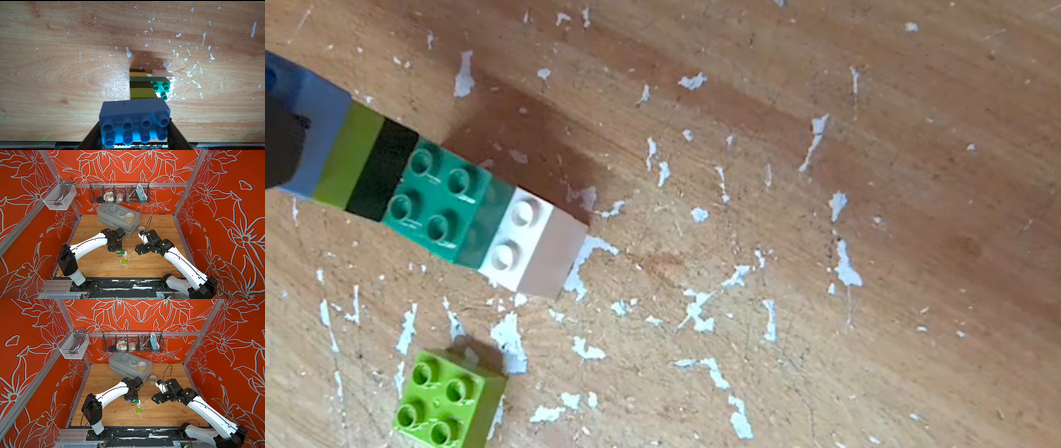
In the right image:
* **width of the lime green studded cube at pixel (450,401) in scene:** 37 mm
